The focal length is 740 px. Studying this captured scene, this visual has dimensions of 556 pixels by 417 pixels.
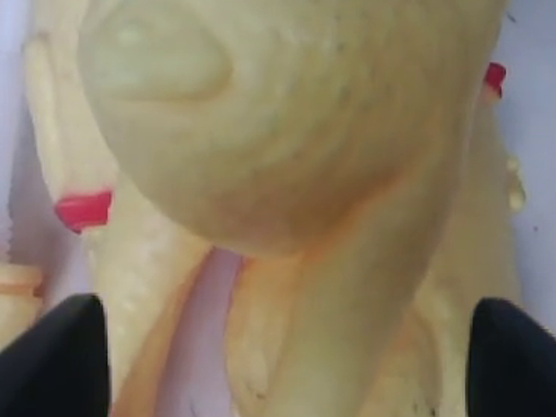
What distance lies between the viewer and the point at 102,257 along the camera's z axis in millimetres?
213

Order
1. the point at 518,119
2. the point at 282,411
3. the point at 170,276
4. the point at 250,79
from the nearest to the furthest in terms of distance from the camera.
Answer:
the point at 250,79 < the point at 282,411 < the point at 170,276 < the point at 518,119

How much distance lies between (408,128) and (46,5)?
135 millimetres

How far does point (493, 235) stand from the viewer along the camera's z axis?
205 millimetres

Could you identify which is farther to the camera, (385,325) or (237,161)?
(385,325)

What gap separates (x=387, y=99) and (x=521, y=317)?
0.158 feet

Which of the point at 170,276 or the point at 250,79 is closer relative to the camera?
the point at 250,79

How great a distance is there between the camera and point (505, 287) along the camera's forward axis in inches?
8.06

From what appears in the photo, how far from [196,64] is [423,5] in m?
0.049

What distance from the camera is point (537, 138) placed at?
0.886 ft

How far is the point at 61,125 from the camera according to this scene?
21.9cm

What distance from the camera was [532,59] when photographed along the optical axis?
27.5 centimetres

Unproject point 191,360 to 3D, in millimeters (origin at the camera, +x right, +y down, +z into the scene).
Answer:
(-29, 50, 254)

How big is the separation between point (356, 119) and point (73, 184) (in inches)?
4.28

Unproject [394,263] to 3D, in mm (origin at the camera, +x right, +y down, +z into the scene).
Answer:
(24, 11, 152)

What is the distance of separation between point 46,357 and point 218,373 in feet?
0.534

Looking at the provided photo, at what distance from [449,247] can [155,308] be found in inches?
3.25

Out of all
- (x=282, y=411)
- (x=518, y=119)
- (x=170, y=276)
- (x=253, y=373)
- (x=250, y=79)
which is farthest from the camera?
(x=518, y=119)

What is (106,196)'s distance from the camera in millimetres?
209

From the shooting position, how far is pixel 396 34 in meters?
0.139

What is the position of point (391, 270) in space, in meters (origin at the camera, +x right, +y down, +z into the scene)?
(0.023, 0.012, 0.152)

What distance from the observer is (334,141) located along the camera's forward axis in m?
0.136

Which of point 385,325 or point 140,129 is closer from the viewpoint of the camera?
point 140,129
